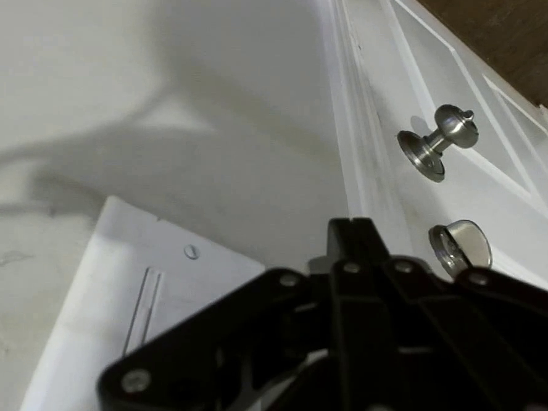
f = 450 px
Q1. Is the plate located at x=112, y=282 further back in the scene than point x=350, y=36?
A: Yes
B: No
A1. B: No

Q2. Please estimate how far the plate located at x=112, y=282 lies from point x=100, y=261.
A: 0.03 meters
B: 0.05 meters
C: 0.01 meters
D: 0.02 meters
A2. C: 0.01 meters

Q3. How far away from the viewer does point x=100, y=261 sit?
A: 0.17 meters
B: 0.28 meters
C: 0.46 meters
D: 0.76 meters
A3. A: 0.17 meters

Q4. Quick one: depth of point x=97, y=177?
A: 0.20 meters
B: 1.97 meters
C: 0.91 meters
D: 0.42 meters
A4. A: 0.20 meters

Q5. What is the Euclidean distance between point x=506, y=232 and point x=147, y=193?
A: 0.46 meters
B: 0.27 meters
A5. A: 0.46 meters

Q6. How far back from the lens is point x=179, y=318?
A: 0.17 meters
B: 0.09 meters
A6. A: 0.17 meters

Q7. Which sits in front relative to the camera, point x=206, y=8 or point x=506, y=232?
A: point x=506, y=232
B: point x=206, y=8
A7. B: point x=206, y=8

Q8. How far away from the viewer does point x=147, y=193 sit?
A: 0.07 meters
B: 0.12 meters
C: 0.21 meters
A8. C: 0.21 meters

